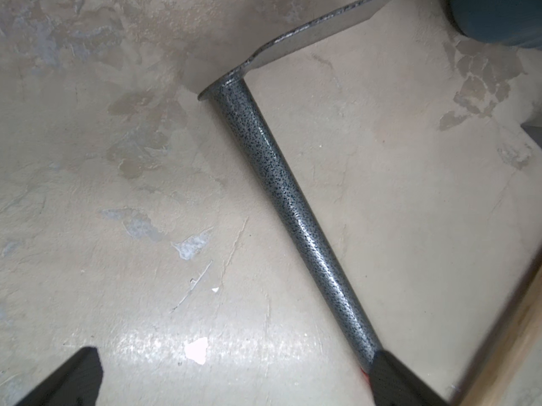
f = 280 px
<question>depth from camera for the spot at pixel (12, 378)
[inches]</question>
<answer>about 5.9 inches</answer>
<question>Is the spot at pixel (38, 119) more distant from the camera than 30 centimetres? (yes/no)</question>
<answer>no</answer>
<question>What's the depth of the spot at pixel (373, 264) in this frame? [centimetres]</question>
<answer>about 24.2 centimetres</answer>
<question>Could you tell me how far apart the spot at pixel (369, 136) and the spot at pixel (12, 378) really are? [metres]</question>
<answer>about 0.285 metres</answer>
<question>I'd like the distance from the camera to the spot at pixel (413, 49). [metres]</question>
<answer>about 0.248 metres</answer>
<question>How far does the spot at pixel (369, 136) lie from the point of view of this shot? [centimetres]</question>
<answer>about 23.6 centimetres</answer>
